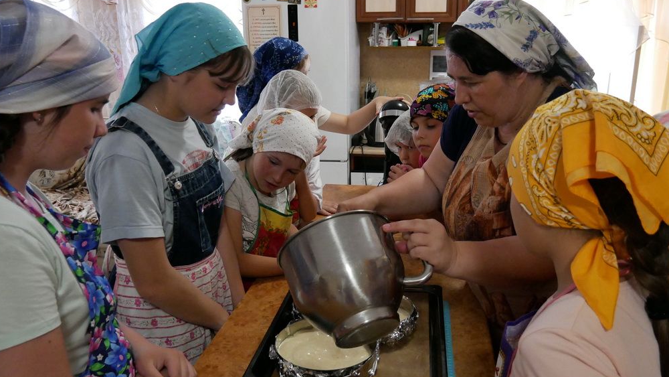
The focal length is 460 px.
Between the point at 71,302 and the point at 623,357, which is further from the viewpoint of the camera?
the point at 71,302

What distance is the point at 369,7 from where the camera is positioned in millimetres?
3563

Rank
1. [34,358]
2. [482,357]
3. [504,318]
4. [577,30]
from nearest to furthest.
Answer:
1. [34,358]
2. [482,357]
3. [504,318]
4. [577,30]

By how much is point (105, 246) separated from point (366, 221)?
2.57m

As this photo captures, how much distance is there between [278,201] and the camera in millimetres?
1488

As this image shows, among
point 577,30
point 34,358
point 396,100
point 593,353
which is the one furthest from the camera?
point 577,30

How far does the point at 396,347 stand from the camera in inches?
35.7

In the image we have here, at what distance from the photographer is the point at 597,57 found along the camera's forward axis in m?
3.26

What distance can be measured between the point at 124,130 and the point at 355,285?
65cm

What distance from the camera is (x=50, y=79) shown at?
0.72 meters

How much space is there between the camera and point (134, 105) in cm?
108

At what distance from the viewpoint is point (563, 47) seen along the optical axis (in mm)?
1045

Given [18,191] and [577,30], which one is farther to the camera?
[577,30]

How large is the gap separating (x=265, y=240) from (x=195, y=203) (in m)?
0.36

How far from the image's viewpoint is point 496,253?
950mm

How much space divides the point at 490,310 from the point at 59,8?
4.47 m

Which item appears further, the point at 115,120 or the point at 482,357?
the point at 115,120

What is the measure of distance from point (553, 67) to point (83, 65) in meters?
0.97

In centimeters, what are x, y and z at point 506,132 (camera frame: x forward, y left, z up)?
(110, -42, 14)

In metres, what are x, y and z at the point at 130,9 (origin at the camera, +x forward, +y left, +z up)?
(4.07, 1.77, 1.55)

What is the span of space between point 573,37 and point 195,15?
3155 millimetres

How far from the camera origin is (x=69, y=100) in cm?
74

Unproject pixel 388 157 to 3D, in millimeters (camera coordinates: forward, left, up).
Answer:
(2718, -320, 186)
